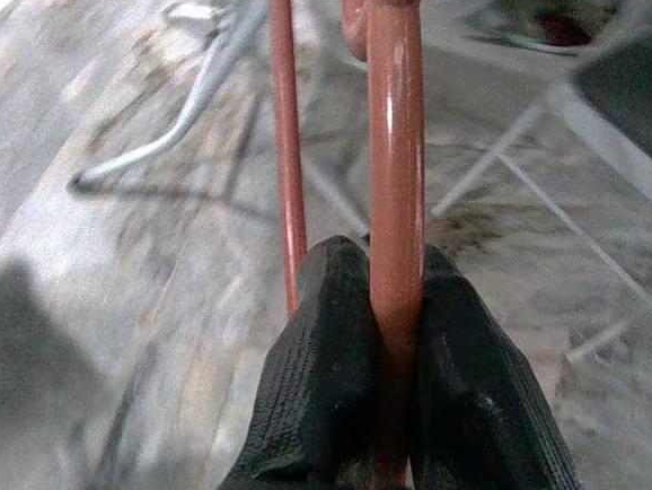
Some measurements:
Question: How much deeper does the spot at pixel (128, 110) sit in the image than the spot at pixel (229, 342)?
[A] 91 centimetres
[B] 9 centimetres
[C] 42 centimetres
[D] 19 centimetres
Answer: D

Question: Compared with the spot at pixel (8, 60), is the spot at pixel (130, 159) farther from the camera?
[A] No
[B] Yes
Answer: A

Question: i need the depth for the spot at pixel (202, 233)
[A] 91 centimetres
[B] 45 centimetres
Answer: A

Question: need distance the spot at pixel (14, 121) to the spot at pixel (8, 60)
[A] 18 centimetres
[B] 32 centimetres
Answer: A

